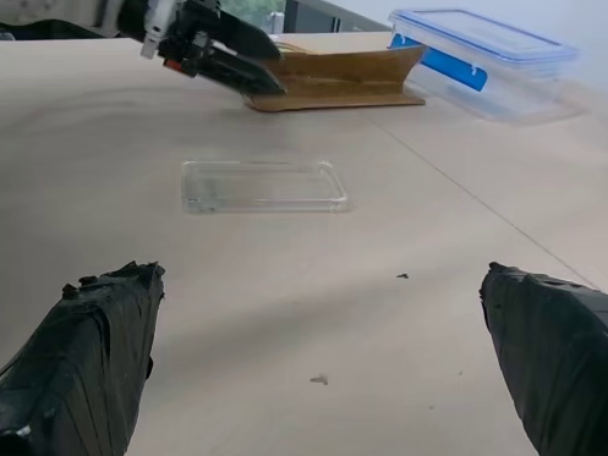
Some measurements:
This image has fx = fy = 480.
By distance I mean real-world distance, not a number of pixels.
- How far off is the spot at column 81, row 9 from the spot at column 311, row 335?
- 30 centimeters.
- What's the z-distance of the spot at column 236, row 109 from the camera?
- 44 centimeters.
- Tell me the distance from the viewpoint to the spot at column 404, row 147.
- 45 centimeters.
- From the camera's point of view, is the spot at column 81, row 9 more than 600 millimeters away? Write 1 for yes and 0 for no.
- 0
